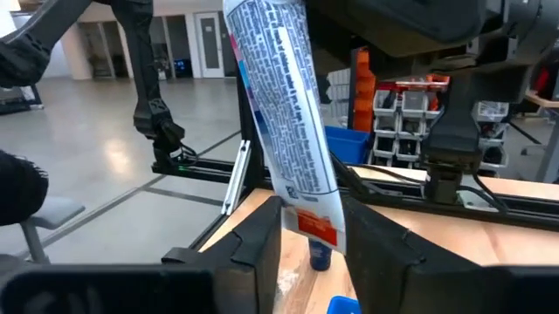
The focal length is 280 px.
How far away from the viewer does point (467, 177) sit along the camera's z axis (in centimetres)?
49.9

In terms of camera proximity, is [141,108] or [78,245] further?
[78,245]

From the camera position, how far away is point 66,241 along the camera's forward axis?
1776mm

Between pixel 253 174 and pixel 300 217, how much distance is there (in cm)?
49.5

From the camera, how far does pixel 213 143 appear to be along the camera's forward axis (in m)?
3.128

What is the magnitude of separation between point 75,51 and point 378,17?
677.4 centimetres

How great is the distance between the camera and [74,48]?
524.8 centimetres

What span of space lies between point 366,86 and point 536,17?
2.315m

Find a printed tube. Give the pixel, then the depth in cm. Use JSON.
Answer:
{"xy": [284, 123], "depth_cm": 9.4}

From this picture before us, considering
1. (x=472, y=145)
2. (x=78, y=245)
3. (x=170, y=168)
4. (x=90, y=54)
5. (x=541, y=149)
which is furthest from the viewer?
(x=90, y=54)

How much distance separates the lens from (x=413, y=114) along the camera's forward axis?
194.4 centimetres

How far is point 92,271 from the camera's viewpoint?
0.113 ft

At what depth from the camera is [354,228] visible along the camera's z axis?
0.085 m

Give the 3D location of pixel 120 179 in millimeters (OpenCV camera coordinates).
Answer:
(-1468, 200, 2576)

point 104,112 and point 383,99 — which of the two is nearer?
point 383,99

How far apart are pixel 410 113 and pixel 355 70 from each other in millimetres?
634

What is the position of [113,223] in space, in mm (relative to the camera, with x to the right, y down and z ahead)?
(-1158, 461, 1944)

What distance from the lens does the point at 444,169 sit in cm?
47.6
